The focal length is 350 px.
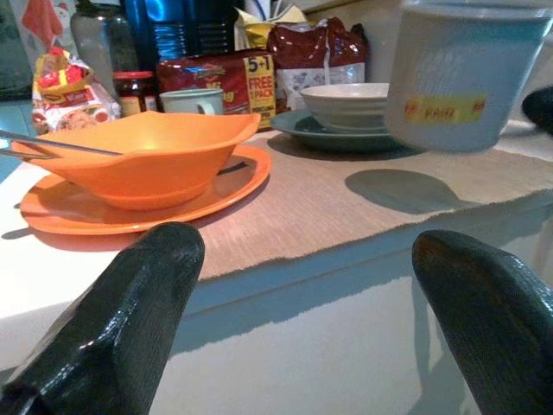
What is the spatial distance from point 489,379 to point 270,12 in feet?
2.692

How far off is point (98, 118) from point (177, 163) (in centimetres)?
31.5

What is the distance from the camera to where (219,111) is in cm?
47.1

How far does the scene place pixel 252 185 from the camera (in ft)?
0.986

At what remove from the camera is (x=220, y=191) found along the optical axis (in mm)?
318

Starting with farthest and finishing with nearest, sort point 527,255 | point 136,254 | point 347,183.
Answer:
point 527,255 → point 347,183 → point 136,254

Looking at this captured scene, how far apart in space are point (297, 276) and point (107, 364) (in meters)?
0.193

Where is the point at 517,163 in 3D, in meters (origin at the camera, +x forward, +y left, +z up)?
(0.370, -0.251, 0.047)

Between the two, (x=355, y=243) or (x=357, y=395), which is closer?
(x=355, y=243)

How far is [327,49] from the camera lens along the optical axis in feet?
1.889

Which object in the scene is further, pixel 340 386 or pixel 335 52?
pixel 335 52

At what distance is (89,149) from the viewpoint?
29.8 cm

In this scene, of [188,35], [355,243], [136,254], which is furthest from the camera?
[188,35]

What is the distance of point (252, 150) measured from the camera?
1.315 ft

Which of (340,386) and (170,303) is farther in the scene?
(340,386)

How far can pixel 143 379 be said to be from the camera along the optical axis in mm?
67

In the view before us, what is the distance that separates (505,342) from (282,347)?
261 millimetres

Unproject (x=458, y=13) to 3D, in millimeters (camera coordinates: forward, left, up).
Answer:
(208, -106, 117)

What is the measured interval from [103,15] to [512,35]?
1.889 ft

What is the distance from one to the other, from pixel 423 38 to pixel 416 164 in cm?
17.0

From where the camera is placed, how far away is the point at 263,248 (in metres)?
0.235

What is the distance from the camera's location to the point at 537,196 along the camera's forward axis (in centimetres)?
31.2

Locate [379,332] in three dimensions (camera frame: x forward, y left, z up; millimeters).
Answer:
(350, -99, -123)
